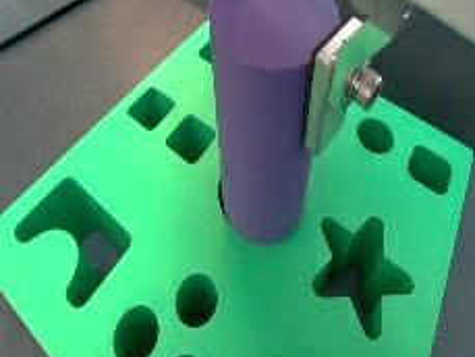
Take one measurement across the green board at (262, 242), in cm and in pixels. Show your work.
Physical size ≈ 25.0 cm
Opposite edges: (28, 191), (445, 283)
Size in pixels = sqrt((445 - 28)^2 + (283 - 191)^2) = 427 px
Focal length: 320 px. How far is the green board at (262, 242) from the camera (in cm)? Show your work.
Depth = focal length * physical size / size in pixels = 320 * 25.0 / 427 = 18.7 cm
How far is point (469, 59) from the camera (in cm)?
26.5
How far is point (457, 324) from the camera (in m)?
0.217
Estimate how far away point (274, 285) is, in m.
0.175
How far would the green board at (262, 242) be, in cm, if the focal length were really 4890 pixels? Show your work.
Depth = focal length * physical size / size in pixels = 4890 * 25.0 / 427 = 286.3 cm
